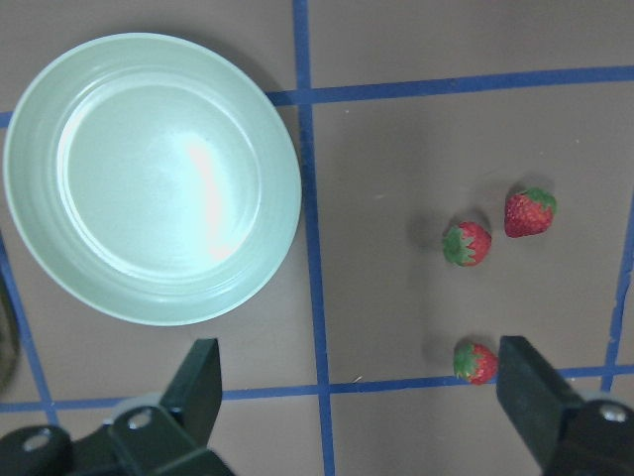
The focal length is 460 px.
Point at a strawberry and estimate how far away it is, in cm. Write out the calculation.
Pixel: (531, 208)
Edge pixels: (526, 190), (533, 234)
Size in the image = sqrt((533 - 526)^2 + (234 - 190)^2) = 45 px
Real size ≈ 3.0 cm
Distance from the camera = focal length * real size / size in the image = 460 * 3.0 / 45 = 30.7 cm
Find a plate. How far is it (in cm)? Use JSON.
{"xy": [153, 185], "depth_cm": 32.5}
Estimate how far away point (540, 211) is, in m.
0.31
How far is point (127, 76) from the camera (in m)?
0.30
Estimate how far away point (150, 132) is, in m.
0.31
